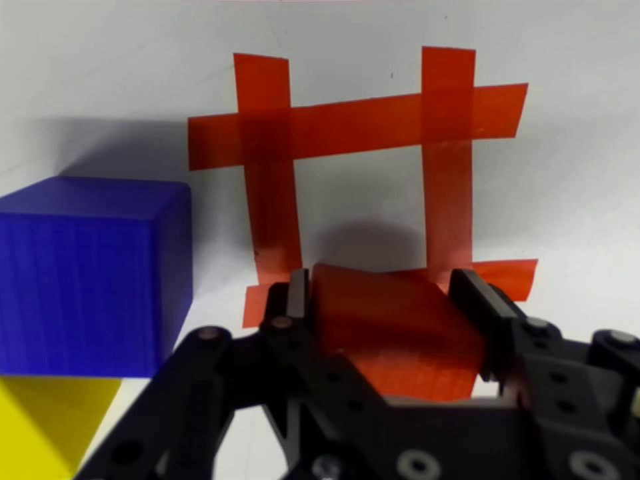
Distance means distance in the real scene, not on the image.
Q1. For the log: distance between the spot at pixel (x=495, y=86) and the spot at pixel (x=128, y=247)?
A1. 13.2 cm

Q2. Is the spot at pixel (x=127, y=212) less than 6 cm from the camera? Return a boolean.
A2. false

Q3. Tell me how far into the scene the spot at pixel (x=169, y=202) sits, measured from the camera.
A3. 13.7 cm

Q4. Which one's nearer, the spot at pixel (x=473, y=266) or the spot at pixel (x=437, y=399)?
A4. the spot at pixel (x=437, y=399)

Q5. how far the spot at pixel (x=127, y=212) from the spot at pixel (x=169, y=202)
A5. 1.7 cm

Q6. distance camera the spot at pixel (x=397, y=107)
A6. 16.2 cm

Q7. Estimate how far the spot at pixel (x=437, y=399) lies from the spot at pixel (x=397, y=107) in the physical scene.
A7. 9.7 cm

